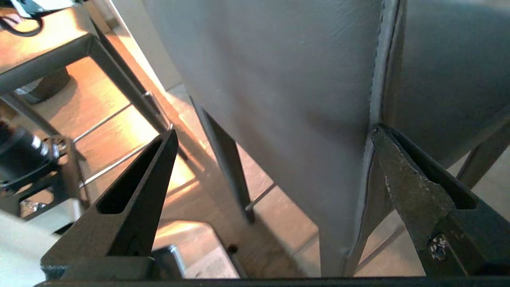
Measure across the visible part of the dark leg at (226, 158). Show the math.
Actual span: about 5.4 cm
Endpoints: (218, 162), (238, 153)
Span in pixels = sqrt((238 - 218)^2 + (162 - 153)^2) = 22 px
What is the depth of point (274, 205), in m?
0.877
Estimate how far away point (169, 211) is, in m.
0.949
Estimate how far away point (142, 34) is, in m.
1.197
